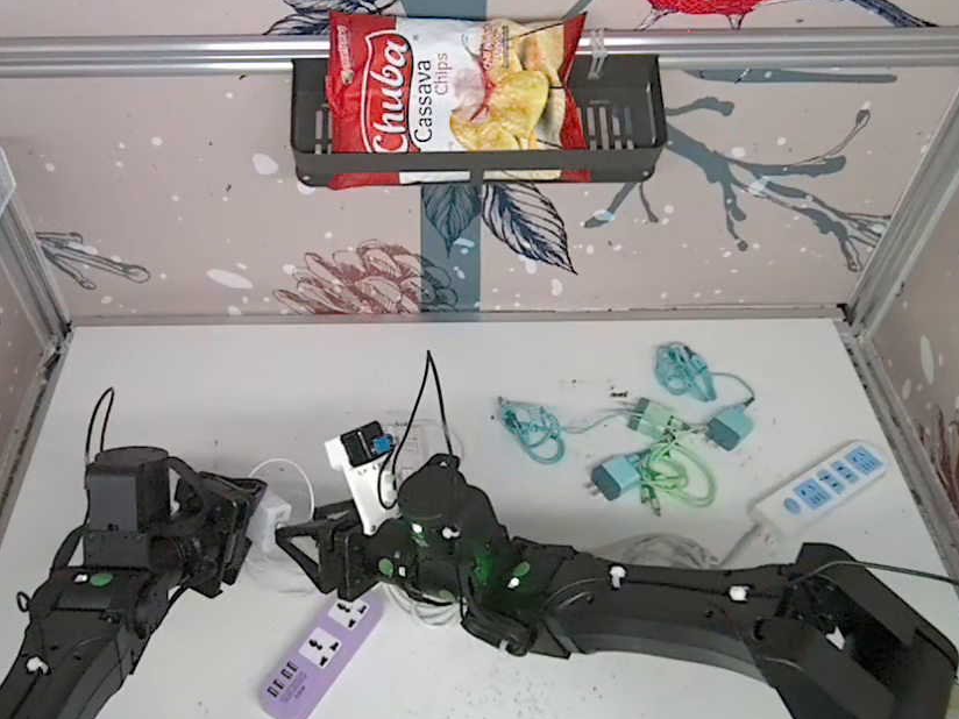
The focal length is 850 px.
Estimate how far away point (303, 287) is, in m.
1.260
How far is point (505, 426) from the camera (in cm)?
111.1
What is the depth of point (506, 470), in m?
1.068
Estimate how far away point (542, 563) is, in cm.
66.6
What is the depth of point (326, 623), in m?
0.909
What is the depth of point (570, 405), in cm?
113.7
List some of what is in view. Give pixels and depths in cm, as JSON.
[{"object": "teal coiled cable", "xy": [535, 427], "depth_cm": 110.8}]
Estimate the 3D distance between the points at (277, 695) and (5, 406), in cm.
61.9
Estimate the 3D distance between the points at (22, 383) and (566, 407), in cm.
77.9
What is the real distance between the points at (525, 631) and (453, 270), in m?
0.705
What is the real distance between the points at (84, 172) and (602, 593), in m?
0.877
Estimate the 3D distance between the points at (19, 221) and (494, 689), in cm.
86.5
